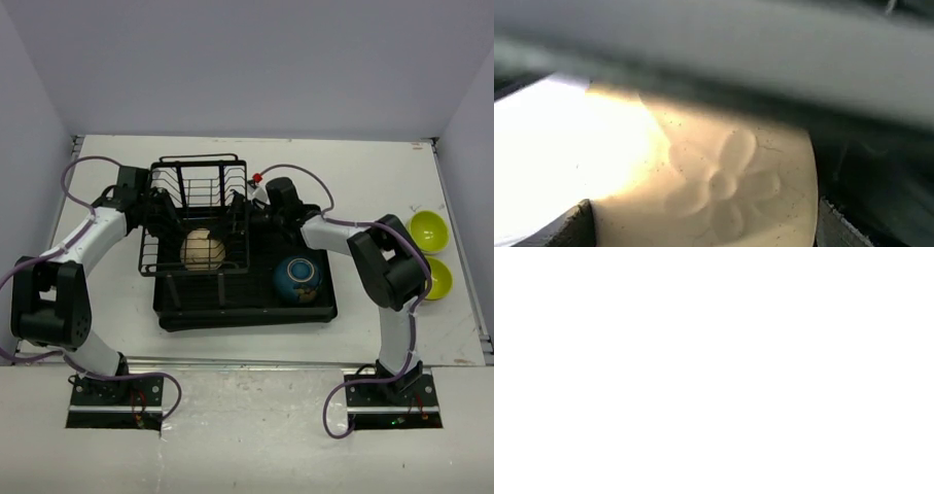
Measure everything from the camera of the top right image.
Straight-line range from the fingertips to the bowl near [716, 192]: 2 centimeters.
